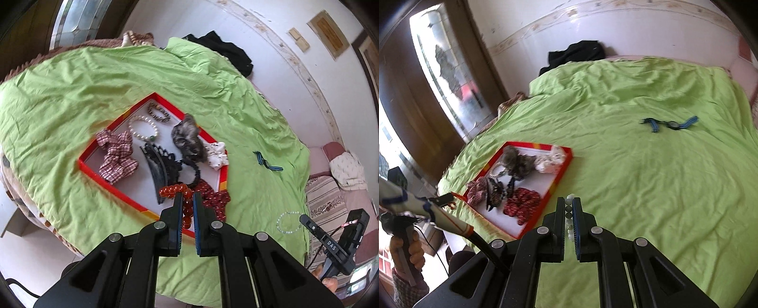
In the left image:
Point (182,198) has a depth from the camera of 11.7 centimeters.
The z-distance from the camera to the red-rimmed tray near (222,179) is 34.5 centimeters.
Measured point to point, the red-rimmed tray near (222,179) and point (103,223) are 27.5 centimeters apart.
